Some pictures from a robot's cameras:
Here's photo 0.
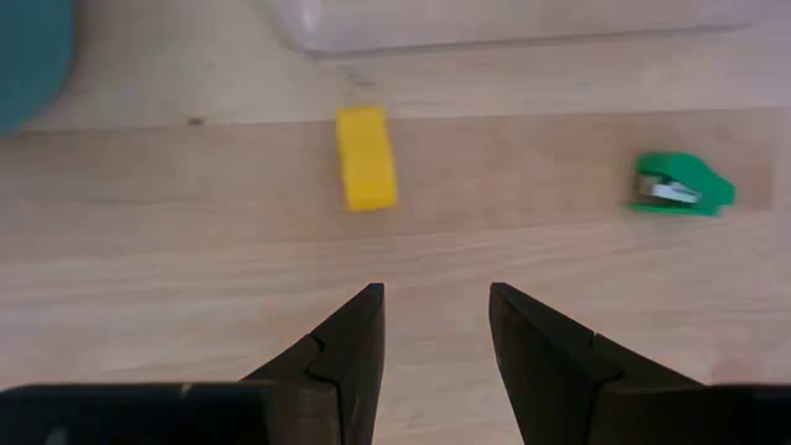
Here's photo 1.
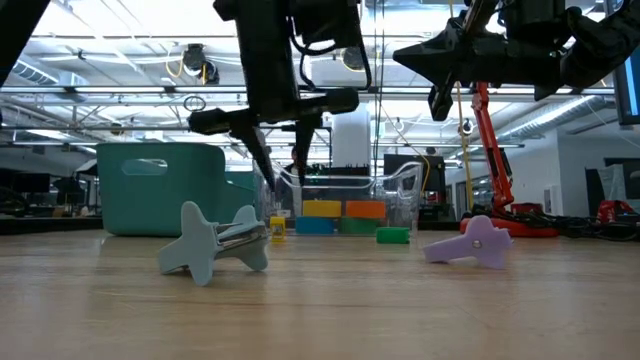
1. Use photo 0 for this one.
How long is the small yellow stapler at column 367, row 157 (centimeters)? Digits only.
3.8
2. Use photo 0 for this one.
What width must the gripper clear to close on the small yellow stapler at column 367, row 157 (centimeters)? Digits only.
1.8
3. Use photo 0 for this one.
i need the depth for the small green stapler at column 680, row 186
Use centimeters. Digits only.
16.9
